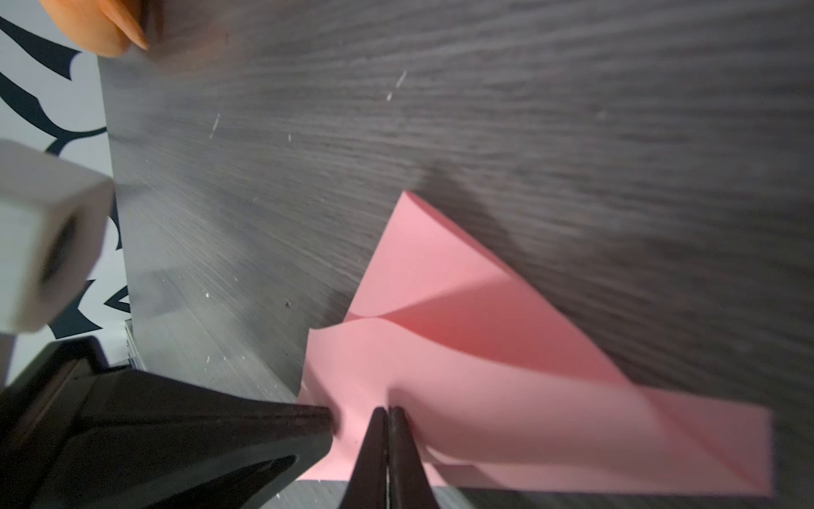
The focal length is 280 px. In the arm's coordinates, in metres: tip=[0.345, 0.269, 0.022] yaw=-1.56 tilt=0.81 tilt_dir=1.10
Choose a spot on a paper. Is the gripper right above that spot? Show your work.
Paper: pixel (527, 410)
Where the gripper would land: (397, 412)
Offset right in the picture ≈ 0.041 m
Offset up in the picture ≈ 0.020 m
Picture right, in the arm's axes = (cos(yaw), sin(yaw)) = (cos(-1.56), sin(-1.56)) = (0.011, -1.000)
Picture up, in the arm's axes = (-sin(yaw), cos(yaw)) = (1.000, 0.011)
Move = offset right × picture right + offset up × picture up = 0.041 × (0.011, -1.000) + 0.020 × (1.000, 0.011) = (0.020, -0.041) m
New position = tip + move = (0.345, 0.269) + (0.020, -0.041) = (0.365, 0.228) m
Distance to move = √(0.020² + (-0.041)²) = 0.046 m
Lined up (within 0.02 m)? 0.046 ≥ 0.02, so no
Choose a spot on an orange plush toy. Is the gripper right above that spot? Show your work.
Orange plush toy: pixel (100, 23)
Where the gripper would land: (397, 412)
Offset right in the picture ≈ -0.252 m
Offset up in the picture ≈ 0.196 m
Picture right, in the arm's axes = (cos(yaw), sin(yaw)) = (cos(-1.56), sin(-1.56)) = (0.011, -1.000)
Picture up, in the arm's axes = (-sin(yaw), cos(yaw)) = (1.000, 0.011)
Move = offset right × picture right + offset up × picture up = -0.252 × (0.011, -1.000) + 0.196 × (1.000, 0.011) = (0.193, 0.254) m
New position = tip + move = (0.345, 0.269) + (0.193, 0.254) = (0.538, 0.523) m
Distance to move = √(0.193² + 0.254²) = 0.319 m
Lined up (within 0.02 m)? 0.319 ≥ 0.02, so no
